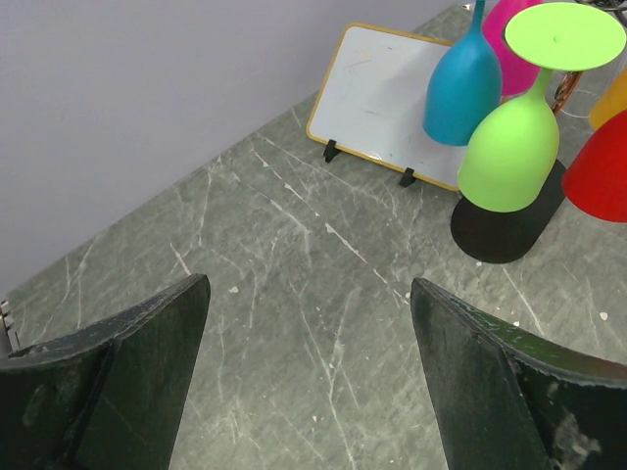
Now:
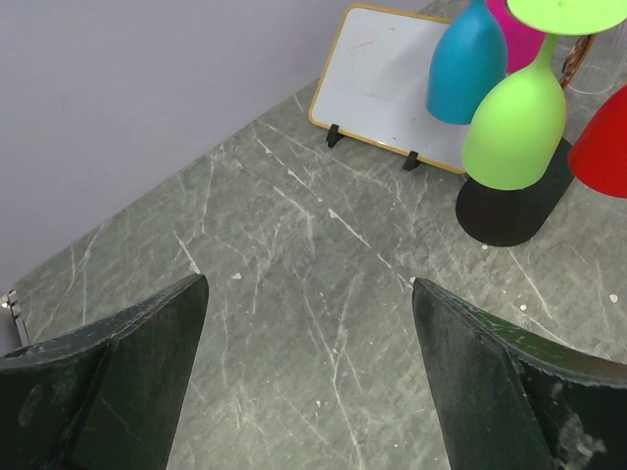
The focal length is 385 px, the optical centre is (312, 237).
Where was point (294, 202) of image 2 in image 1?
[291, 216]
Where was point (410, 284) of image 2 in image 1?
[406, 300]
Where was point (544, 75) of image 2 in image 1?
[538, 104]
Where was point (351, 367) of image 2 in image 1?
[347, 382]
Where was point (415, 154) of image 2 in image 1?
[411, 171]
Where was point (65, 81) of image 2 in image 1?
[65, 94]
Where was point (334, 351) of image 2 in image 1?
[330, 365]
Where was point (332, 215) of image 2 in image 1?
[329, 230]
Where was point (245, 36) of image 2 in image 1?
[245, 52]
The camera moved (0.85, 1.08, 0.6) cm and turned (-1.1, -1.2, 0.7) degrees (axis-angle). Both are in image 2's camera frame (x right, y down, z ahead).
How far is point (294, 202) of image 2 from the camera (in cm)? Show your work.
Match in image 1: (291, 216)
Lens distortion: small
Without the rotation = (291, 216) rotated by (1.1, 1.2, -0.7) degrees = (299, 209)
Disparity in y = 209 - 202 = 7 px, too small to triangulate
Depth ≈ 63.9 cm
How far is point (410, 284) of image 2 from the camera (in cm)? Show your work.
Match in image 1: (406, 300)
Lens distortion: small
Without the rotation = (406, 300) rotated by (1.1, 1.2, -0.7) degrees = (415, 292)
Disparity in y = 292 - 284 = 8 px, too small to triangulate
Depth ≈ 52.9 cm
